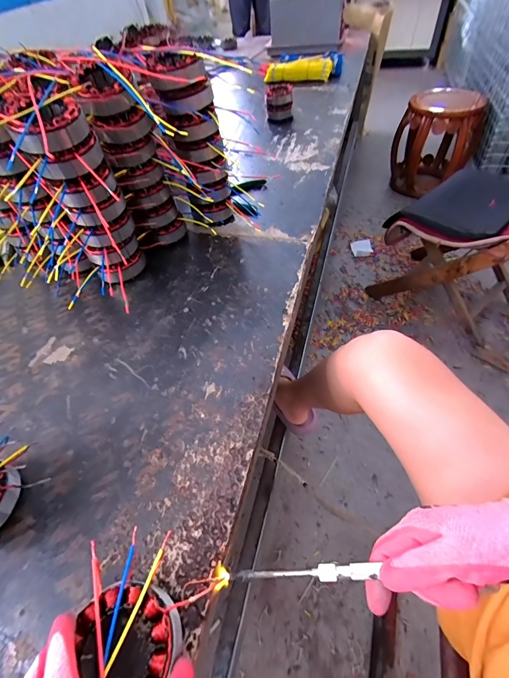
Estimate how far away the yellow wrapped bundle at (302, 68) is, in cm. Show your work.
Edge pixels: (266, 71), (332, 69)
Real span ≈ 25.8 cm
Span in pixels = √((332 − 266)² + (71 − 69)²) = 66 px
Focal length ≈ 330 px
Distance from the camera = focal length × real span / span in pixels = 330 × 25.8 / 66 = 129.0 cm
